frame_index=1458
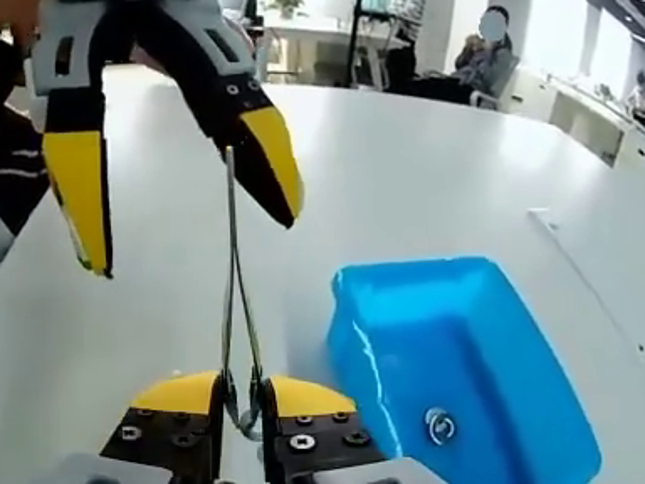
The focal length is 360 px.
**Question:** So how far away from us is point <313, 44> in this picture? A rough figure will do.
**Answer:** Approx. 2.5 meters.

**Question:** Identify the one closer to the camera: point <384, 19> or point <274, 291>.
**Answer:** Point <274, 291>.

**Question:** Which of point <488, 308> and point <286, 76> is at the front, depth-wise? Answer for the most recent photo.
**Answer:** Point <488, 308>.

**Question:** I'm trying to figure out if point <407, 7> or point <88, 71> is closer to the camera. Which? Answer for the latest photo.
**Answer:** Point <88, 71>.

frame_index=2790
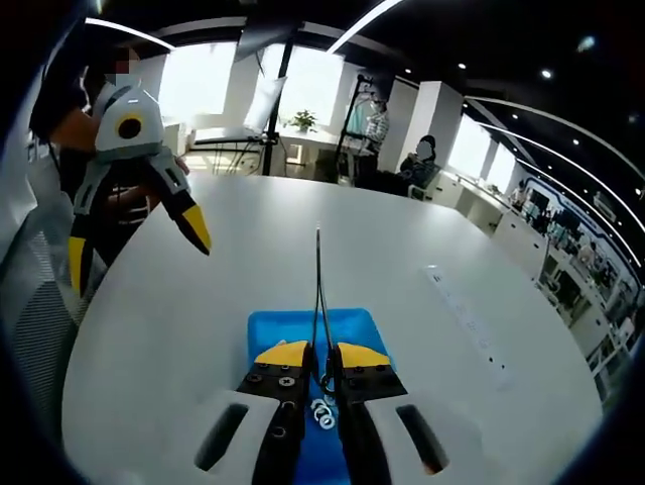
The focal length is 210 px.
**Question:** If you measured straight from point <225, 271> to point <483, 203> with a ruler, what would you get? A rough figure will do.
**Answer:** Approx. 3.3 meters.

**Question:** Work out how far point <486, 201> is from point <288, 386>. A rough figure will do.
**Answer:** Approx. 3.4 meters.

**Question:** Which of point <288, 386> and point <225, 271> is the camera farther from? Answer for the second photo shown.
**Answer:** Point <225, 271>.

